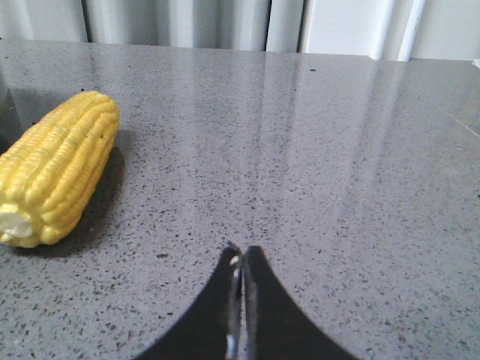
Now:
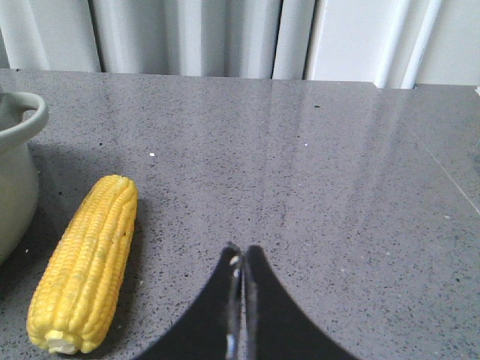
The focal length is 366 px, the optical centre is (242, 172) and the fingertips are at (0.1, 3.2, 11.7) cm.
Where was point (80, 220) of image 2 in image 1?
[50, 116]
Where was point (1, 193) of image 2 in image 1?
out of view
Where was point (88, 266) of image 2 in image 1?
[55, 147]
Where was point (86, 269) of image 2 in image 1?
[52, 149]
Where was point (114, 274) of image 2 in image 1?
[86, 165]
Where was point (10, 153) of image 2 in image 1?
out of view
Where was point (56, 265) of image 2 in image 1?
[16, 146]
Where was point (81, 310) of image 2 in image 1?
[42, 181]
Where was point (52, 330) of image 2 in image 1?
[5, 203]
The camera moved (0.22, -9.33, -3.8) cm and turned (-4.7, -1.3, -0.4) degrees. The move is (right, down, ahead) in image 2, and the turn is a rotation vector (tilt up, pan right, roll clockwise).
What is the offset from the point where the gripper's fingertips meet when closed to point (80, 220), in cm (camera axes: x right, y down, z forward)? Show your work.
Match in image 1: (50, 116)
Lens distortion: small
Without the rotation = (50, 116) rotated by (4.7, 1.3, 0.4) degrees = (58, 84)
Disparity in y = 84 - 220 = -136 px
Pixels from centre = 84 - 172 = -88 px
Depth = (focal length * move down - pixels from centre * move ahead) / disparity = (366 * (-9.33) - (-88) * (-3.8)) / (-136) = (-3414.78 - 334.4) / (-136) = -3749.18 / (-136) = 27.6 cm
Right of the camera = (x - centre x) * depth / focal length = (80 - 242) * 27.6 / 366 = -12.2 cm
Down from the camera = (y - centre y) * depth / focal length = (220 - 172) * 27.6 / 366 = 3.6 cm
From the fingertips = (right, down, depth) - fingertips = (-12.2, 3.6, 27.6) - (0.1, 3.2, 11.7) = (-12.3, 0.4, 15.9) cm
Between the fingers? no
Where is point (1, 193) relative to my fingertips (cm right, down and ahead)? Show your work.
Match in image 1: out of view, so can't triangulate
Estimated depth ≈ 25.3 cm
Right of the camera ≈ -16.5 cm
Down from the camera ≈ 1.5 cm
From the fingertips = (right, down, depth) - fingertips = (-16.5, 1.5, 25.3) - (0.1, 3.2, 11.7) = (-16.6, -1.7, 13.6) cm
Between the fingers? no
